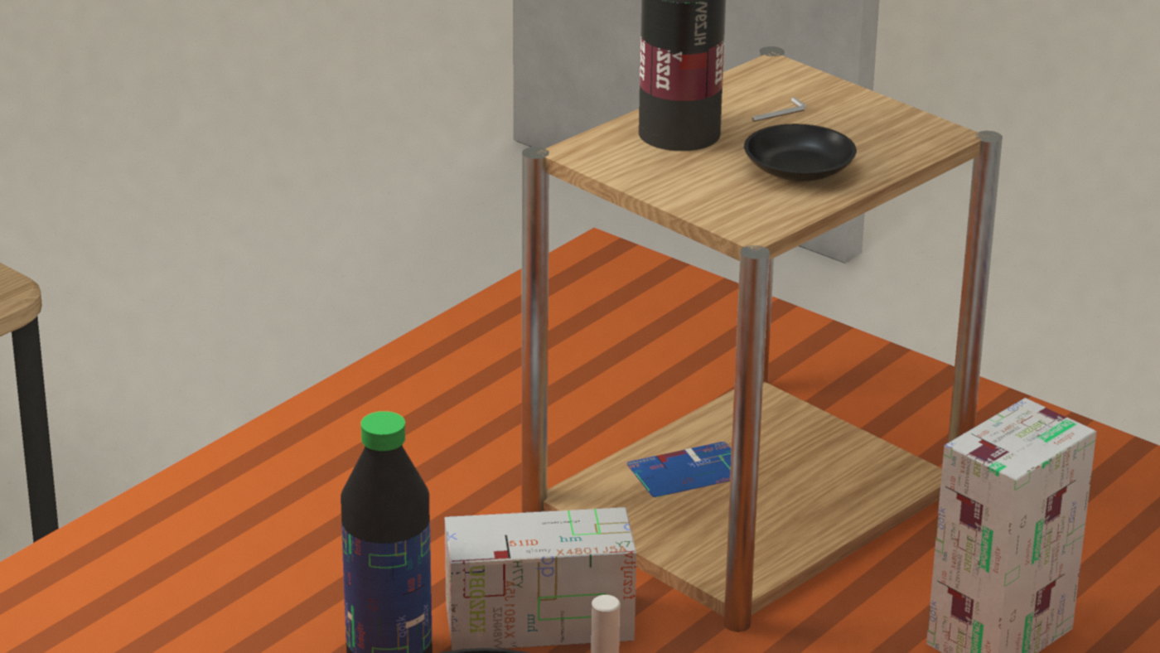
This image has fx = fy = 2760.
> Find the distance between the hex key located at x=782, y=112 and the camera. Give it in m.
2.04 metres
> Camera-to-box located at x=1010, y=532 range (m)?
1.89 metres
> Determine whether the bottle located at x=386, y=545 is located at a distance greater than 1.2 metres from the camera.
yes
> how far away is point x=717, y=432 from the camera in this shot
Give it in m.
2.21 metres
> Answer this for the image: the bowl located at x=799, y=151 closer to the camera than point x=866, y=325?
yes
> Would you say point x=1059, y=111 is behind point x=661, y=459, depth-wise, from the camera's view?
yes
